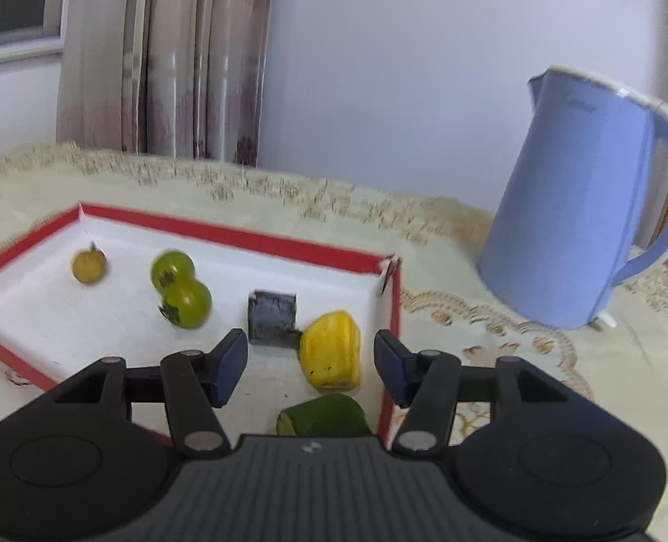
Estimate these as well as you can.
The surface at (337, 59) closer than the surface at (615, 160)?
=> No.
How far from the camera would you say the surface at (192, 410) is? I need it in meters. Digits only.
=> 0.067
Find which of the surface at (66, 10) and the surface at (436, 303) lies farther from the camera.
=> surface at (66, 10)
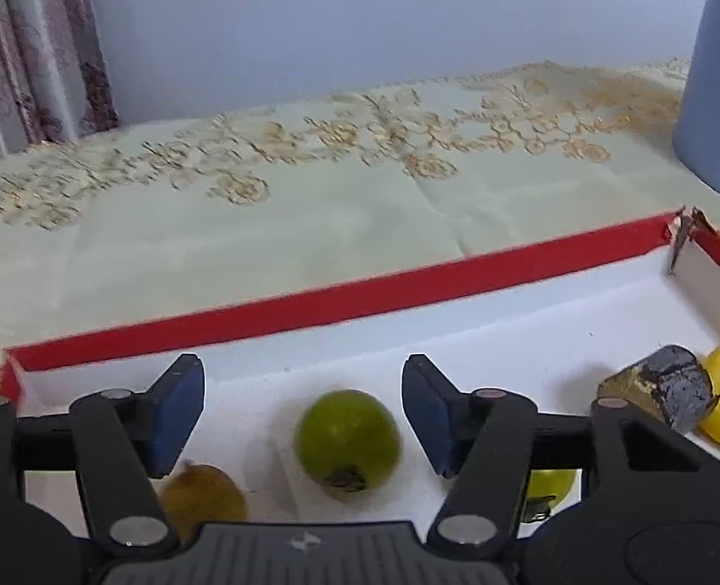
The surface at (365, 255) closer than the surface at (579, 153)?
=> Yes.
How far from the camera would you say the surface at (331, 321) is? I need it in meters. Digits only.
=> 0.222
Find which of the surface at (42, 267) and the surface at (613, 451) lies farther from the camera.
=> surface at (42, 267)
